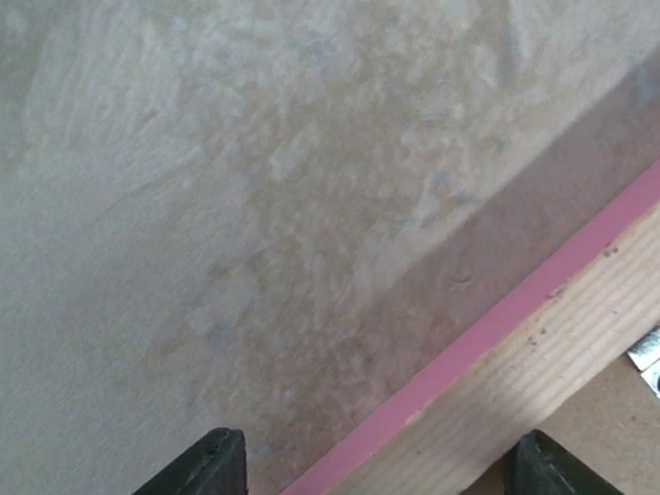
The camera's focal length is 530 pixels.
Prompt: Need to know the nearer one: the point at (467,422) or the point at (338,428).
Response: the point at (467,422)

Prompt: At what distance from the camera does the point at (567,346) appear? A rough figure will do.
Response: 82 millimetres

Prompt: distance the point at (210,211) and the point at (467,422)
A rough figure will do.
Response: 62 millimetres

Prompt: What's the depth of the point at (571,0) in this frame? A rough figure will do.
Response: 100 millimetres

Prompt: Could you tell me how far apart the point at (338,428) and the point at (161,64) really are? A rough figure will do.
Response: 79 millimetres

